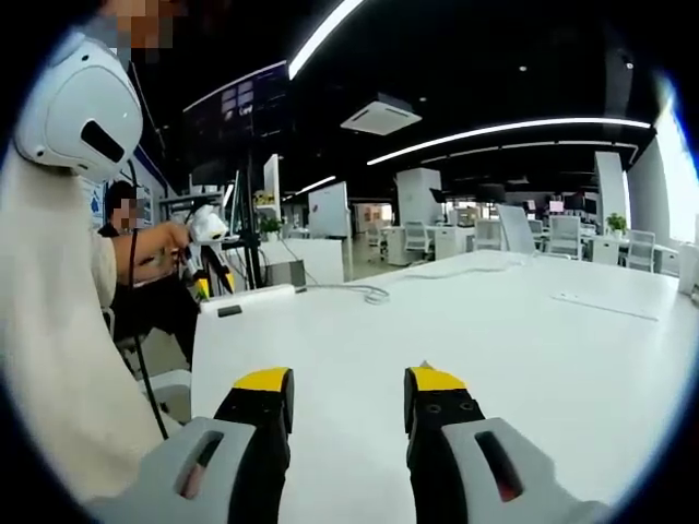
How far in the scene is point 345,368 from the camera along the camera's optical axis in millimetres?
229

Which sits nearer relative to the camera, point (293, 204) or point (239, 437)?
point (239, 437)

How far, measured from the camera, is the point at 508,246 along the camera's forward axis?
105.3cm

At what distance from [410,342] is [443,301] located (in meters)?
0.162

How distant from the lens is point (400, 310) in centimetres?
38.1

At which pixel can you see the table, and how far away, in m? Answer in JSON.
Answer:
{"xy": [524, 349], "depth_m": 0.202}

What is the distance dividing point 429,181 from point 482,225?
2282 millimetres

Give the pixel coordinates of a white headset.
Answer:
(82, 109)

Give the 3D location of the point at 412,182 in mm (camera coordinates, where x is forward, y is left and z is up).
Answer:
(5071, -1506, 1953)

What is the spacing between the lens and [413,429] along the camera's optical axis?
7.0 cm

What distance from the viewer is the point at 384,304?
0.417 metres

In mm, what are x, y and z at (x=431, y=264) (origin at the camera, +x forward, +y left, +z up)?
(735, -278, 1)

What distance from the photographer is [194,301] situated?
1.210 m

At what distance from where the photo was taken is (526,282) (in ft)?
1.457

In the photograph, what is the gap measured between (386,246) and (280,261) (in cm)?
321.2

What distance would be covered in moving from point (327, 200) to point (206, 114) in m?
1.975

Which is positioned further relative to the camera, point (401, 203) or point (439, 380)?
point (401, 203)

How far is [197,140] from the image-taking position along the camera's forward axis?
0.779 meters

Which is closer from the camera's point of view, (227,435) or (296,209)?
(227,435)
